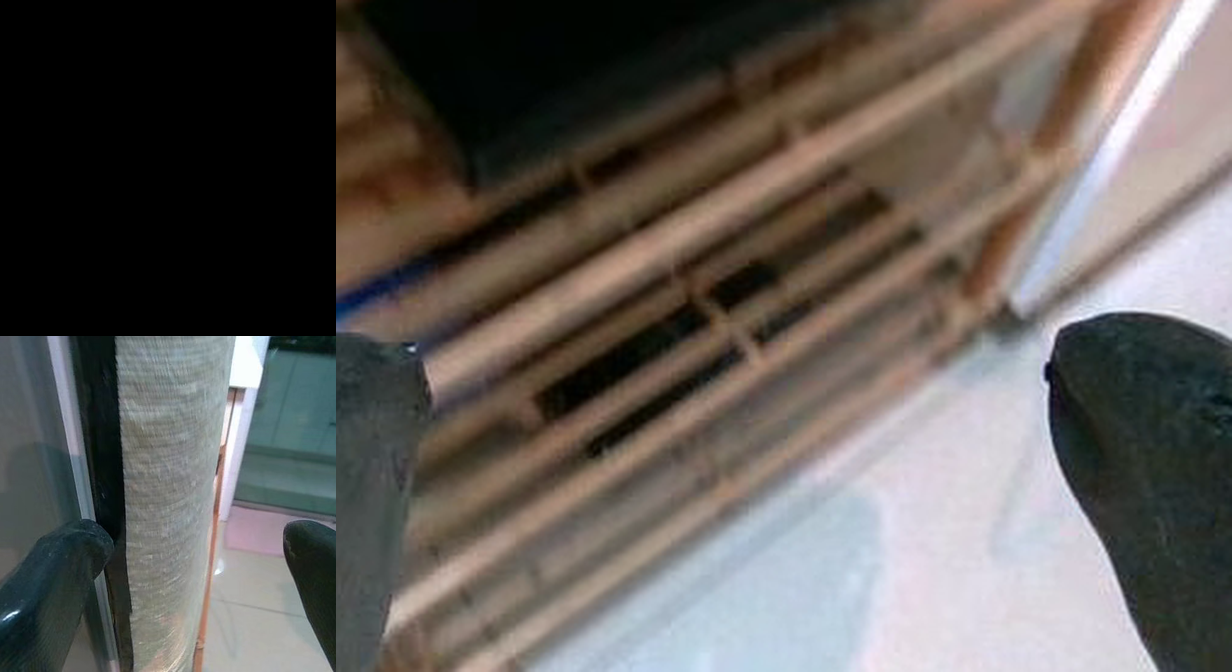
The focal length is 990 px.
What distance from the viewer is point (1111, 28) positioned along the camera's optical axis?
0.640 m

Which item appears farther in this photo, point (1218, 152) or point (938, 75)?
point (1218, 152)

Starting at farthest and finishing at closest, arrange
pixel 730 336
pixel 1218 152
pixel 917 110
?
pixel 1218 152, pixel 730 336, pixel 917 110

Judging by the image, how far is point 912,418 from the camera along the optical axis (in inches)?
36.32

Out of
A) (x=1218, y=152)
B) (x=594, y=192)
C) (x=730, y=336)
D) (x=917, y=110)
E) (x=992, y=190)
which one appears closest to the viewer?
(x=594, y=192)

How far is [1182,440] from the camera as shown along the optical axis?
8.2 cm

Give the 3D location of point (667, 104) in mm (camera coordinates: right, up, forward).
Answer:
(-53, 104, 430)

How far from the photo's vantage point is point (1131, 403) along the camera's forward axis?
89mm

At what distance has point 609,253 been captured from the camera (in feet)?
1.352

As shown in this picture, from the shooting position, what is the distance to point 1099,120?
0.712 metres

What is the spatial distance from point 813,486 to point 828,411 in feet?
0.222

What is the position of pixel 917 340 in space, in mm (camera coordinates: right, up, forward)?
(119, -3, 912)

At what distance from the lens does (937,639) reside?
32.12 inches

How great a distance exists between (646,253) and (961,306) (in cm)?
51.0

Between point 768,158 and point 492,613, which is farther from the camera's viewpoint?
point 492,613

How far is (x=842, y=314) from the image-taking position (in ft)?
2.202

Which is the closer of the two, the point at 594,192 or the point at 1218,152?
the point at 594,192

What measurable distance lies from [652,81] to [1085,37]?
0.348 m

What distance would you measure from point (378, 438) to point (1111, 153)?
0.730m

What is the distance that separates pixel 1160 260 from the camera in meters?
1.045

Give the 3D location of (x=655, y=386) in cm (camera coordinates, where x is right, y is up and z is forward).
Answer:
(-8.1, -3.1, 59.9)

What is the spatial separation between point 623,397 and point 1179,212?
73.1 cm

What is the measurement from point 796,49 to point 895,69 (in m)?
0.064
